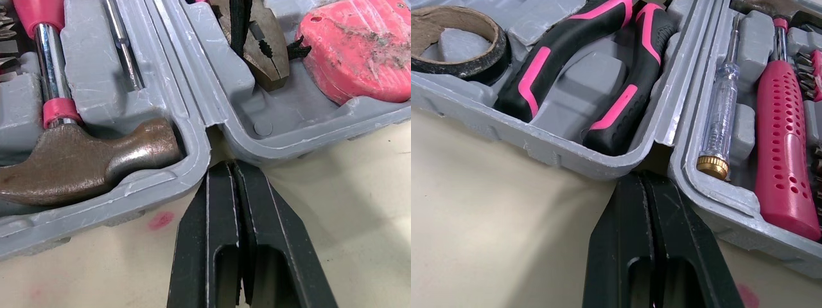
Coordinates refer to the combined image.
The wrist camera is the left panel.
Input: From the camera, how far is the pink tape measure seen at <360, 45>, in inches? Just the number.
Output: 3.9
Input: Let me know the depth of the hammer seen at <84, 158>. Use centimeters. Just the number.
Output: 8.1
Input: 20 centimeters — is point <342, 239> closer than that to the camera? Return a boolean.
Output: true
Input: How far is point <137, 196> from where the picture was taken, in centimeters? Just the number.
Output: 7.4
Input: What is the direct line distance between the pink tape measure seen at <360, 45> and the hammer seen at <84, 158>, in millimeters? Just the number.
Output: 112
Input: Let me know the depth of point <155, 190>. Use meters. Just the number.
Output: 0.075
